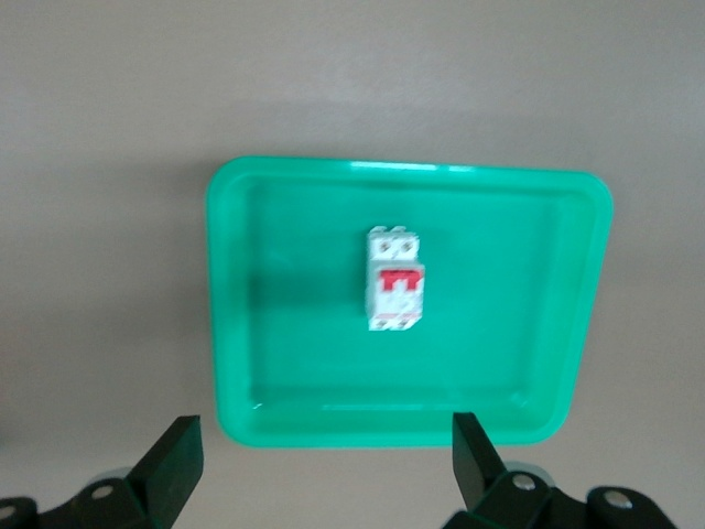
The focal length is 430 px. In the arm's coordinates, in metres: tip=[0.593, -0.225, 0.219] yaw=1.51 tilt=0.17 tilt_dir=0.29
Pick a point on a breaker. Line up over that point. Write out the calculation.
Breaker: pixel (394, 270)
Spot straight below the gripper: (324, 264)
Offset right in the picture ≈ 0.051 m
Offset up in the picture ≈ 0.013 m
Picture right, in the arm's axes = (cos(yaw), sin(yaw)) = (cos(1.51), sin(1.51)) = (0.061, 0.998)
Picture up, in the arm's axes = (-sin(yaw), cos(yaw)) = (-0.998, 0.061)
Move = offset right * picture right + offset up * picture up = 0.051 * (0.061, 0.998) + 0.013 * (-0.998, 0.061) = (-0.010, 0.052) m
Goal = tip + move = (0.593, -0.225) + (-0.010, 0.052) = (0.583, -0.173) m
Length of the move = sqrt((-0.010)^2 + 0.052^2) = 0.053 m
Lined up before moving (within 0.02 m)? 0.053 >= 0.02, so no
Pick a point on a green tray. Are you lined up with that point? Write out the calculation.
Green tray: pixel (512, 237)
Spot straight below the gripper: (324, 264)
Offset right in the picture ≈ 0.170 m
Offset up in the picture ≈ 0.019 m
Picture right, in the arm's axes = (cos(yaw), sin(yaw)) = (cos(1.51), sin(1.51)) = (0.061, 0.998)
Picture up, in the arm's axes = (-sin(yaw), cos(yaw)) = (-0.998, 0.061)
Move = offset right * picture right + offset up * picture up = 0.170 * (0.061, 0.998) + 0.019 * (-0.998, 0.061) = (-0.009, 0.171) m
Goal = tip + move = (0.593, -0.225) + (-0.009, 0.171) = (0.584, -0.054) m
Length of the move = sqrt((-0.009)^2 + 0.171^2) = 0.171 m
Lined up (within 0.02 m)? 0.171 >= 0.02, so no
